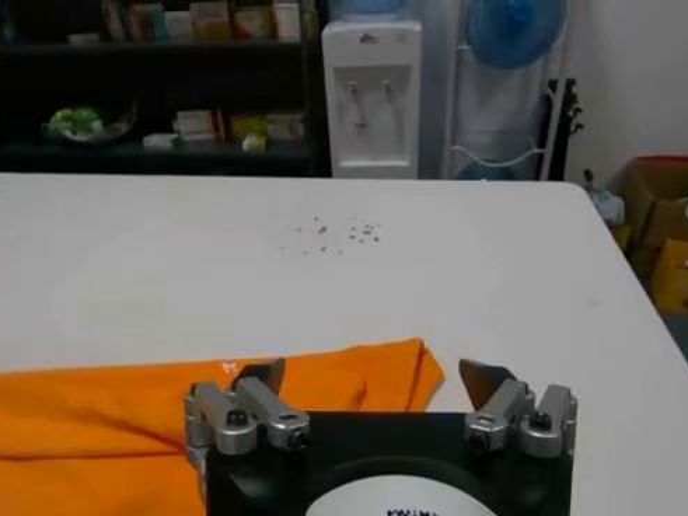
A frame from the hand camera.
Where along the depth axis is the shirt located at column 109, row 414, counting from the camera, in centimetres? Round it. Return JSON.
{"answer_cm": 35}

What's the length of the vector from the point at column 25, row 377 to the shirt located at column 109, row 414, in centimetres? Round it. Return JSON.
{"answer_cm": 10}

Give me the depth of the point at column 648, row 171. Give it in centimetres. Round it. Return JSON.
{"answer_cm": 173}

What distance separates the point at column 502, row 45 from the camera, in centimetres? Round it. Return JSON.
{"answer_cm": 126}

